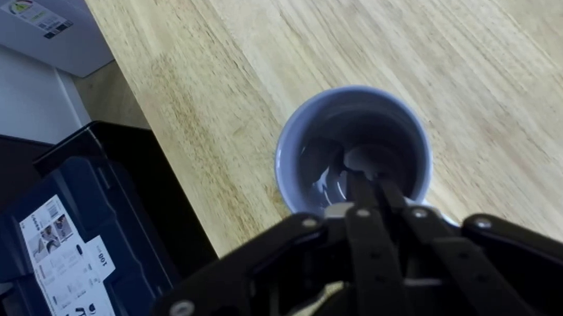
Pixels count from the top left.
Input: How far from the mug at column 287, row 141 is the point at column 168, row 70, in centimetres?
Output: 23.5 cm
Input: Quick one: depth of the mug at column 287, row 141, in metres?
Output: 0.217 m
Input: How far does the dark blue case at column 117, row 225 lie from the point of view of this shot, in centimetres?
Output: 65.3 cm
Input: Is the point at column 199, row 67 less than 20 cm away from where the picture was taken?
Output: No
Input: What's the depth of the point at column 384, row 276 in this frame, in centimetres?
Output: 8.9 cm
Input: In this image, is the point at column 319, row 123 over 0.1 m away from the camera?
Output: Yes
